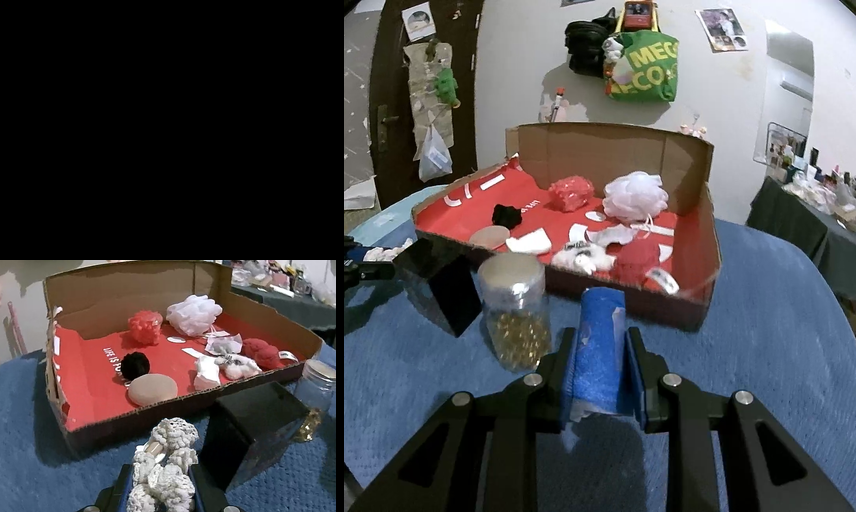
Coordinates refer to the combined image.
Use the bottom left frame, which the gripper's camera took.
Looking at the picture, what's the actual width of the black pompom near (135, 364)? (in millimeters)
36 millimeters
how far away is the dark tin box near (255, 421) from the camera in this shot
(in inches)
4.7 inches
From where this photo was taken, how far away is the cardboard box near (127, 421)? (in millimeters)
166 millimeters
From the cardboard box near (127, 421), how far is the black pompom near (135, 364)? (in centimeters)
9.7 centimeters
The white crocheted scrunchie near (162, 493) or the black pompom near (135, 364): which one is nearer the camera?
the white crocheted scrunchie
